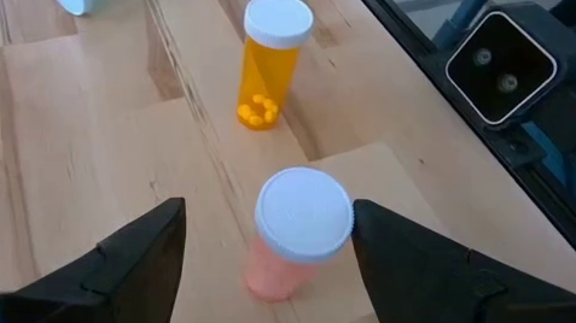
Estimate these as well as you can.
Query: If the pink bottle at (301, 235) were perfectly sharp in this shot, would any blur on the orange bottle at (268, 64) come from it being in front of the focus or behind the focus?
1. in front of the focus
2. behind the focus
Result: 2
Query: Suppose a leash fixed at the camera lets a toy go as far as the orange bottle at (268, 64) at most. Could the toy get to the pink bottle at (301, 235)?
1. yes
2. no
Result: 1
